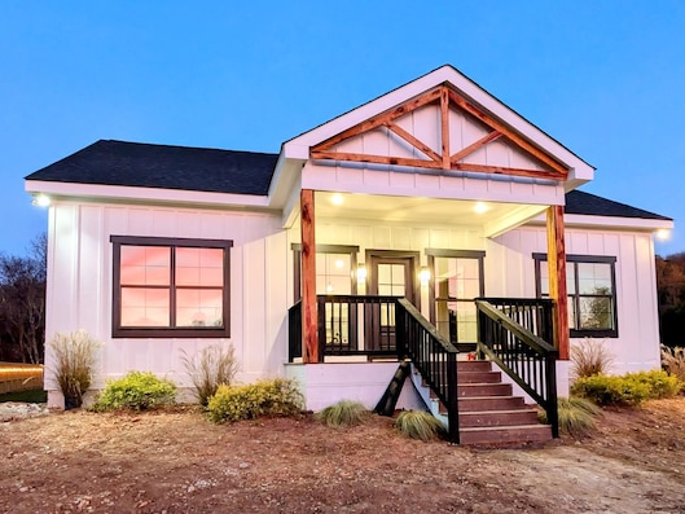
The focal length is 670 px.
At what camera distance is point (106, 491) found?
563 cm

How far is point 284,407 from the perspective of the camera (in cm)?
837

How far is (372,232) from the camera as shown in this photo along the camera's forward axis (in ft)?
37.9

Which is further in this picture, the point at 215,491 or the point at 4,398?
the point at 4,398

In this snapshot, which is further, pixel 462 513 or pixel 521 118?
pixel 521 118

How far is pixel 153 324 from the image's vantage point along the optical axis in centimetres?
1038

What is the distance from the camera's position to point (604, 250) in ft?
41.8

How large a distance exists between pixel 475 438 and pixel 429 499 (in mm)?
2063

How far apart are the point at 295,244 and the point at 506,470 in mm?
5801

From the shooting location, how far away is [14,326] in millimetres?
30810

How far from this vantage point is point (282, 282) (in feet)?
36.0

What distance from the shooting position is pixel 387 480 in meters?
5.82

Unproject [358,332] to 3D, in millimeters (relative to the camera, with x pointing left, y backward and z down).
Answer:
(-259, -11013, 1243)

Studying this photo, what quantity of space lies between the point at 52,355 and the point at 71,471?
159 inches

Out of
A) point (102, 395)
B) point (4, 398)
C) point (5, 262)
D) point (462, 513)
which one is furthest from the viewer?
point (5, 262)

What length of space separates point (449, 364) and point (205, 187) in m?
5.12

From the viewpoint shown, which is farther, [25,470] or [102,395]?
[102,395]

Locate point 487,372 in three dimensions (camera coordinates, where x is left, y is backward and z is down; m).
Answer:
(-1.99, -9.06, 1.58)

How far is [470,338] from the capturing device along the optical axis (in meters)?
11.6

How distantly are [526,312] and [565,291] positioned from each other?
671mm

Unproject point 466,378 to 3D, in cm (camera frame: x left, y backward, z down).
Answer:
(-167, -886, 163)

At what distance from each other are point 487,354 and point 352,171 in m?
3.18

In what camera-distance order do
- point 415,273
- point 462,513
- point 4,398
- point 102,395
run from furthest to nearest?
point 4,398, point 415,273, point 102,395, point 462,513
